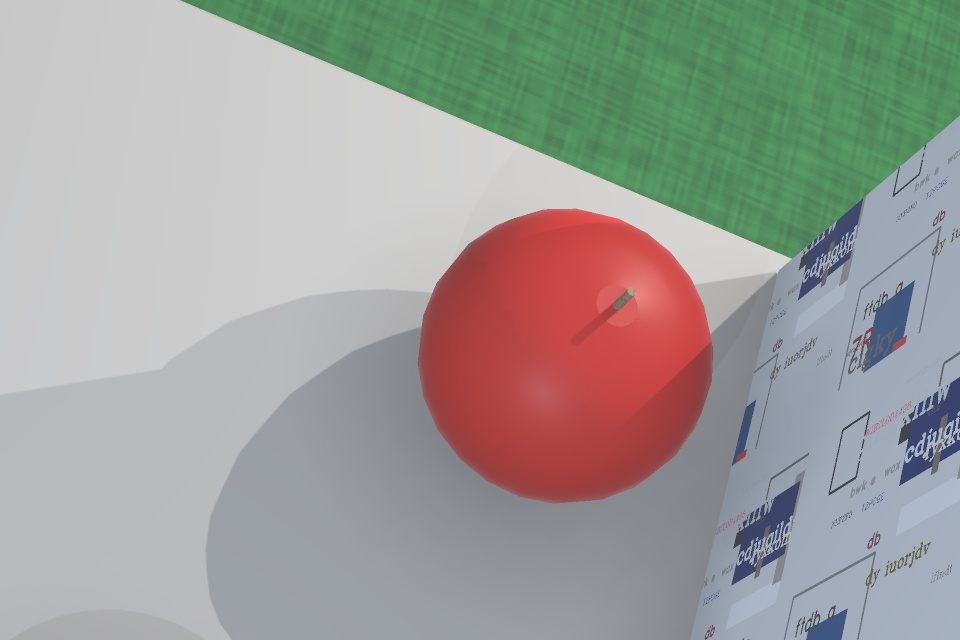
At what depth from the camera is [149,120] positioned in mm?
636

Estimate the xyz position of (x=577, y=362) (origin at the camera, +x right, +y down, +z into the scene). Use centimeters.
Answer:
(2.6, 1.1, 56.8)

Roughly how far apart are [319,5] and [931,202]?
884 millimetres

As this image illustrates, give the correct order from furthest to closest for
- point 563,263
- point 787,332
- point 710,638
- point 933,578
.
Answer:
point 787,332, point 710,638, point 563,263, point 933,578

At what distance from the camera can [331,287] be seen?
63.5cm

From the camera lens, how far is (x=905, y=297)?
22.71 inches

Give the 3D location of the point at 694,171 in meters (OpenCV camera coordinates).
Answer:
(0.148, -0.103, 1.472)

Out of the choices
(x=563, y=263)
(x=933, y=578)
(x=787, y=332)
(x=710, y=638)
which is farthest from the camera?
(x=787, y=332)

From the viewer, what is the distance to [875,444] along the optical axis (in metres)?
0.56

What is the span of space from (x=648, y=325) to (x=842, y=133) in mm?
984

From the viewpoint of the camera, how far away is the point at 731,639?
59.9cm

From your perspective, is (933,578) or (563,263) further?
(563,263)

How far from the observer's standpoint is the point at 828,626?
53.8 cm

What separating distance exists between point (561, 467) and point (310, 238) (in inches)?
4.51

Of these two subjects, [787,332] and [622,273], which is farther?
[787,332]

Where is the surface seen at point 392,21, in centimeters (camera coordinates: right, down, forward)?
(-5.9, -20.1, 143.6)

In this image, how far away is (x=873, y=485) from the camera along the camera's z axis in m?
0.55

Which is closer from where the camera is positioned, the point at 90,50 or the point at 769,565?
the point at 769,565

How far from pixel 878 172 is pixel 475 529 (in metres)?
0.96

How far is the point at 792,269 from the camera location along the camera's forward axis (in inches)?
26.65

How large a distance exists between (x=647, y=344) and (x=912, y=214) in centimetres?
8.7

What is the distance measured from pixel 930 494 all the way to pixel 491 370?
125 mm

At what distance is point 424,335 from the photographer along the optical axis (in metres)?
0.60
